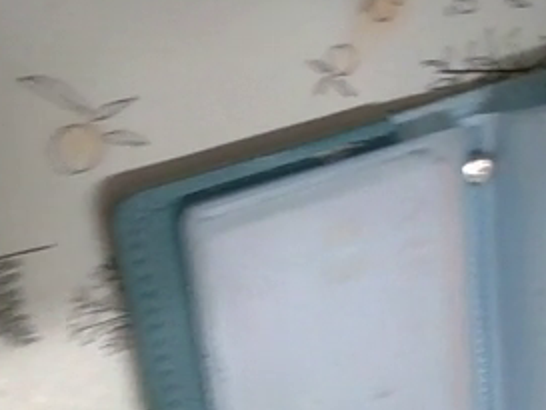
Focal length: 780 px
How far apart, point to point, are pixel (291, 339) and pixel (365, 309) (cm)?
1.6 cm.

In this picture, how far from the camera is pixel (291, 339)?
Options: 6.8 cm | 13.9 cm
13.9 cm

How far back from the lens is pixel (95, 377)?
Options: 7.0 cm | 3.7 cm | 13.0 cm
13.0 cm

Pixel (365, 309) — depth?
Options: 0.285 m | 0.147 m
0.147 m

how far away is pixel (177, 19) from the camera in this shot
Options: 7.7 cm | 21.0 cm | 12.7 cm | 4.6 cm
12.7 cm

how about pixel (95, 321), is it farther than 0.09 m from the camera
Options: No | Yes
Yes

